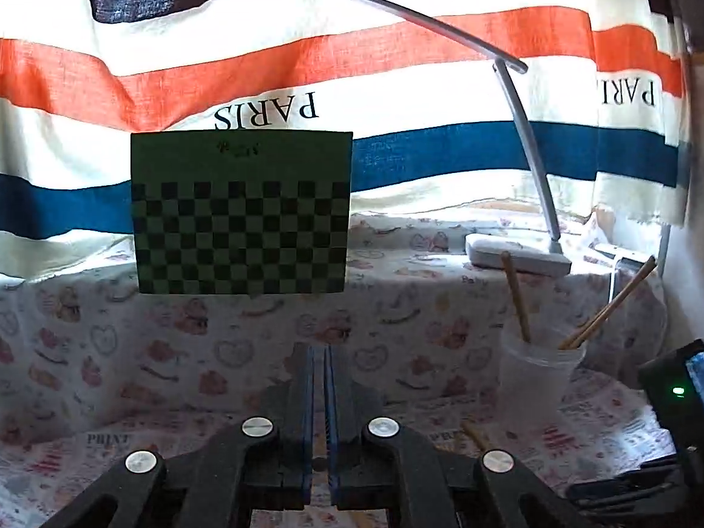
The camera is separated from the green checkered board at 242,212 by 28.1 centimeters.
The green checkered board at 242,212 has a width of 17.3 centimeters.
